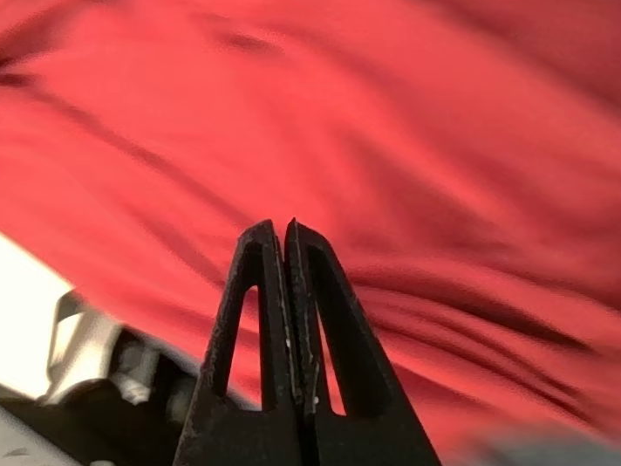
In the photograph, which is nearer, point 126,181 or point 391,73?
point 391,73

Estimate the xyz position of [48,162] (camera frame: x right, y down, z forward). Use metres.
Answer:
(-0.133, -0.036, 0.273)

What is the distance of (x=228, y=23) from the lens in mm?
224

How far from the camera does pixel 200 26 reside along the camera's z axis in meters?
0.229

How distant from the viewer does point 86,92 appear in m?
0.260

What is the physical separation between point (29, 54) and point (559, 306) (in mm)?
261

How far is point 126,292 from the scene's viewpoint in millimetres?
266

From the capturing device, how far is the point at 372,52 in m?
0.201

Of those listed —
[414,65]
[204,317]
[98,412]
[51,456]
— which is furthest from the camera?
[98,412]

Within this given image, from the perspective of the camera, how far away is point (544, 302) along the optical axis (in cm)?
19.4

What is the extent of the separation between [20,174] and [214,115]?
0.125m

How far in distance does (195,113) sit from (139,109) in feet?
0.103

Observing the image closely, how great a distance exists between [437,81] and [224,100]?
0.274 feet

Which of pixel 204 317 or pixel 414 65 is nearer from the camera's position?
pixel 414 65

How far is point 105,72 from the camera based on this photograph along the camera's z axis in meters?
0.254

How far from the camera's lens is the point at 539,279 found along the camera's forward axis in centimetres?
19.4

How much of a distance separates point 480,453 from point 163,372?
520 mm

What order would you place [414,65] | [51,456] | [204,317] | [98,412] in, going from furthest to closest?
[98,412] > [51,456] > [204,317] > [414,65]

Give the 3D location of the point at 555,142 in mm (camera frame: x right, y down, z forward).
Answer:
(73, -27, 184)

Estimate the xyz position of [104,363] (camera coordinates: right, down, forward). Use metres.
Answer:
(-0.267, 0.169, 0.694)

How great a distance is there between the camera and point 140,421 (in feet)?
1.774

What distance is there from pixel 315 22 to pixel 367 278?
95 millimetres
